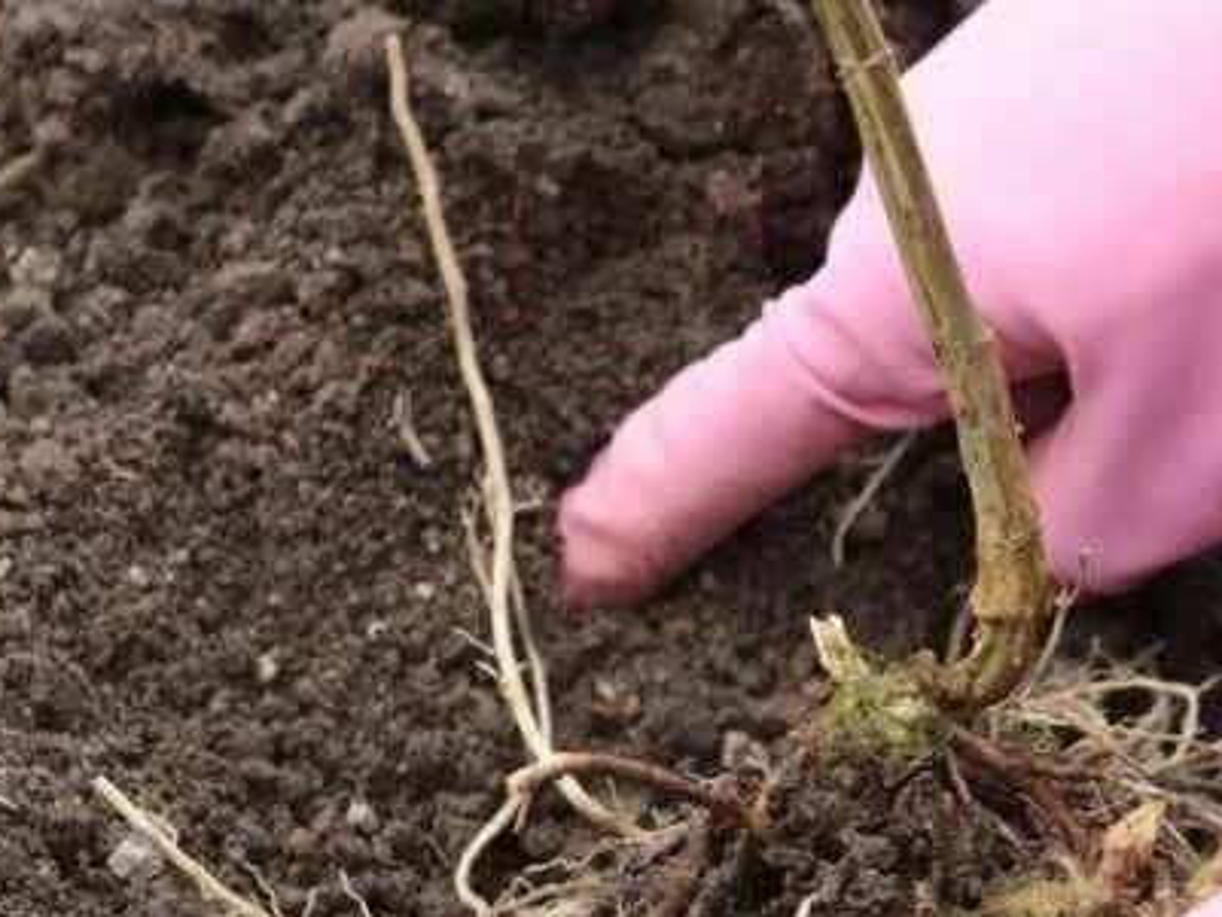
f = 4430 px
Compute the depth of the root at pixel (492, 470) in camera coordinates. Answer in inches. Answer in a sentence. The camera sees the root at pixel (492, 470) at a depth of 28.8 in.
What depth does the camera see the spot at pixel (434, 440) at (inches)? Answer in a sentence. The distance from the camera to the spot at pixel (434, 440) is 29.2 in.
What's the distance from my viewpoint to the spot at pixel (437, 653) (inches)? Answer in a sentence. The estimated depth of the spot at pixel (437, 653) from the camera is 28.5 in.
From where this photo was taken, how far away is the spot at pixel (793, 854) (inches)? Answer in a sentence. From the viewpoint of this photo, the spot at pixel (793, 854) is 25.5 in away.
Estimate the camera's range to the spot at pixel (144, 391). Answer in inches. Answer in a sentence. The camera depth at the spot at pixel (144, 391) is 28.4 in.
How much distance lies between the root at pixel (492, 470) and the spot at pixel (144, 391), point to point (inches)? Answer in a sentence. The distance of the root at pixel (492, 470) from the spot at pixel (144, 391) is about 2.3 in.
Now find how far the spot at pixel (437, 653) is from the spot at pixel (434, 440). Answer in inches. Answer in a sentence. The real-world distance between the spot at pixel (434, 440) and the spot at pixel (437, 653) is approximately 1.6 in.
